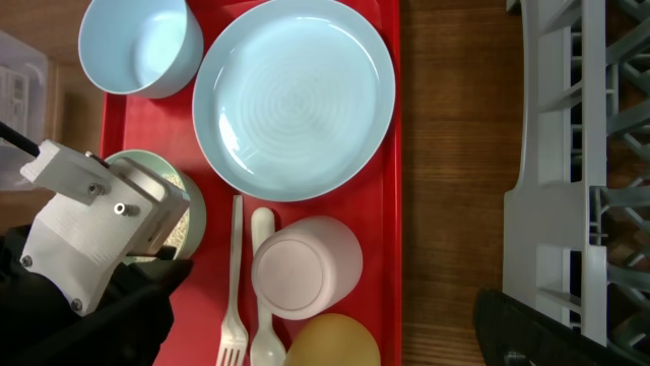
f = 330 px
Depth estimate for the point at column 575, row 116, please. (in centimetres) 20
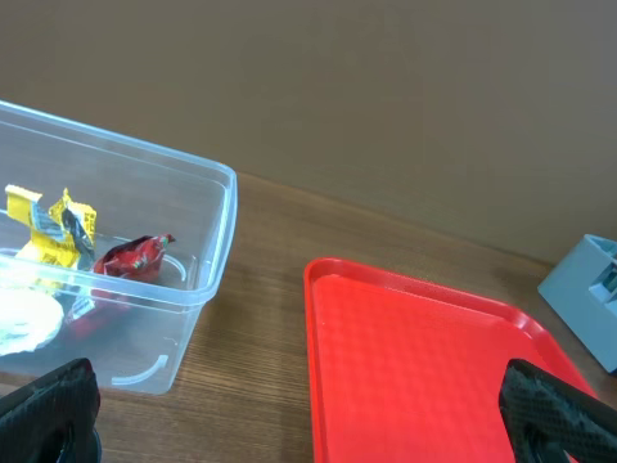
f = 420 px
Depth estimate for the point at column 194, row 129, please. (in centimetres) 57
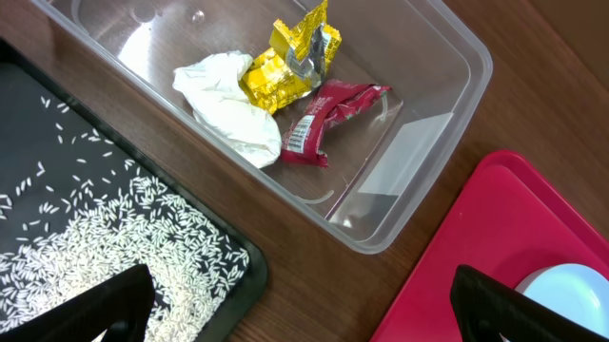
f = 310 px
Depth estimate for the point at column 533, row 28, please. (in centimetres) 39
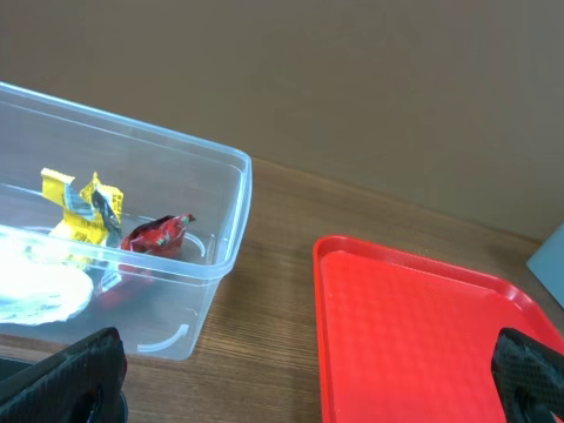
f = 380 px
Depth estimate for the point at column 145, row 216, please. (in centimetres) 40
